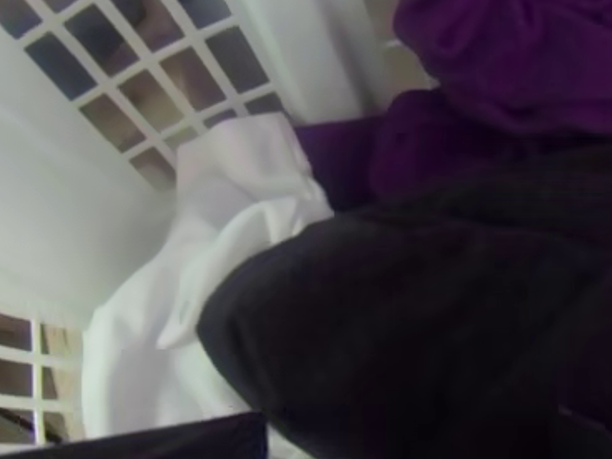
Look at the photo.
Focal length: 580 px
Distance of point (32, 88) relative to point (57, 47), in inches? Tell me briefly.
Measured in 3D, the distance from point (57, 47) to point (32, 88) is 0.8in.

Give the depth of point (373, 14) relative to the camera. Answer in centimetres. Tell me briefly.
From the viewpoint of this photo, point (373, 14) is 22.0cm away.

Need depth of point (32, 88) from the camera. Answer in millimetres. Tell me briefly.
The distance between the lens and point (32, 88) is 212mm.

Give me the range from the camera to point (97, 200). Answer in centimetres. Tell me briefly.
Point (97, 200) appears at a camera distance of 26.6cm.

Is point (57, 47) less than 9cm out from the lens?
No.

